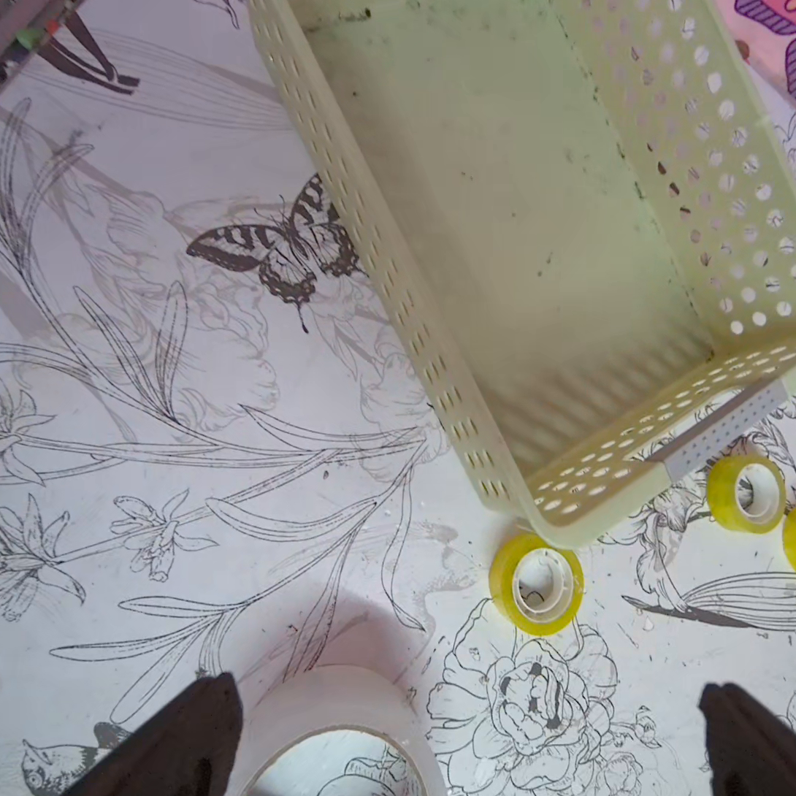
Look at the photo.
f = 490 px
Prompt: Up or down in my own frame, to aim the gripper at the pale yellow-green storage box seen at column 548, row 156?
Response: Up

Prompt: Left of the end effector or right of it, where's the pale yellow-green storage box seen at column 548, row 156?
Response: Right

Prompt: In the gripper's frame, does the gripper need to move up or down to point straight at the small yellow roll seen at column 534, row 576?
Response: Down

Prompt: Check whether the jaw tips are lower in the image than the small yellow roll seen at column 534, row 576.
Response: Yes

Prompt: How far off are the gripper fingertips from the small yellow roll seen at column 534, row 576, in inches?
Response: Approx. 7.3 in

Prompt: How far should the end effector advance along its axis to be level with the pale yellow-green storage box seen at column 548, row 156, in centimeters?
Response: Approx. 28.9 cm

